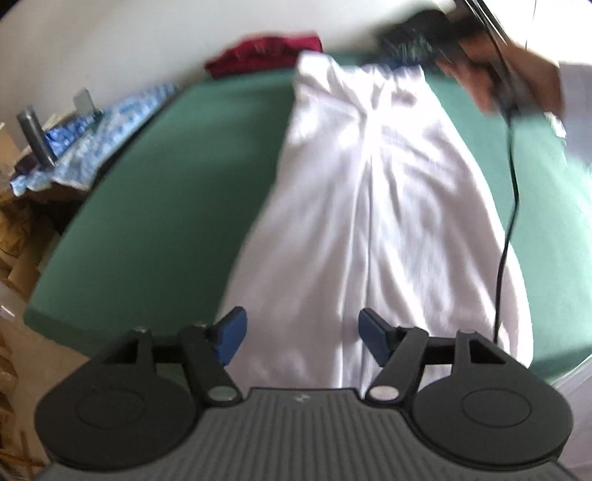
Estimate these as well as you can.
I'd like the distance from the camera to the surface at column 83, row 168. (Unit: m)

It's roughly 0.400 meters from the lens.

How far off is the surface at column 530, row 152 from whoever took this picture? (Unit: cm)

Around 26.5 centimeters.

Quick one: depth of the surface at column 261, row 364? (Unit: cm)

15.0 centimeters.

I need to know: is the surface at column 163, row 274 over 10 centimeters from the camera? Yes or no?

Yes.

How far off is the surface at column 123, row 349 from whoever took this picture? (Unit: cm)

I'd estimate 7.4 centimeters.

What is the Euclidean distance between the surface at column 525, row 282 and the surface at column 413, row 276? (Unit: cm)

Around 10.0 centimeters.

